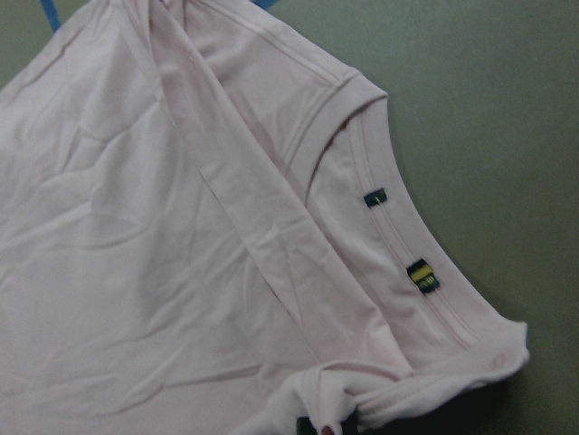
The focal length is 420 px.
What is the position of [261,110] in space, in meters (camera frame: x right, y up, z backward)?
(-0.019, 0.067, -0.265)

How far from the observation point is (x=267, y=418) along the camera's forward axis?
0.729 ft

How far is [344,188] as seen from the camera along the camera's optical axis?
0.247 m

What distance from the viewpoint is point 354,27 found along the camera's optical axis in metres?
0.250

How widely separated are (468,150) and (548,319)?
0.096 metres

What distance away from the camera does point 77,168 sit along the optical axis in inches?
12.02

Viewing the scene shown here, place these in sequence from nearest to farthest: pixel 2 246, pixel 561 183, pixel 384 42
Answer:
pixel 561 183
pixel 384 42
pixel 2 246

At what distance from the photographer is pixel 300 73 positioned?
25.8cm

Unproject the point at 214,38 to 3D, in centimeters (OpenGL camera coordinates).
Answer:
(-5.0, 11.7, -27.6)

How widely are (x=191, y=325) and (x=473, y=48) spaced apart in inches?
9.31

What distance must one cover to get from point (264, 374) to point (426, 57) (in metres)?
0.210

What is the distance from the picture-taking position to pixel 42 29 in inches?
12.67

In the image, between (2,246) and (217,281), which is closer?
(217,281)

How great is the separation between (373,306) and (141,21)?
24.8 centimetres

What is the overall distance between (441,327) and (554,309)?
56 millimetres

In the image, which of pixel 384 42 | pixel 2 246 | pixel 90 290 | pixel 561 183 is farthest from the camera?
pixel 2 246

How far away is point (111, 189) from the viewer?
29.6cm

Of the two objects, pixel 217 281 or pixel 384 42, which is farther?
pixel 217 281

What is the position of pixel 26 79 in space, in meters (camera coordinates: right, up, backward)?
(-0.205, 0.106, -0.323)

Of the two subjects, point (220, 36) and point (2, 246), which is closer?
point (220, 36)

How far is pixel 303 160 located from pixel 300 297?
0.082 meters

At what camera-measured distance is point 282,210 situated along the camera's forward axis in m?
0.254

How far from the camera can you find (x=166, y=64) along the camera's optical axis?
11.26 inches
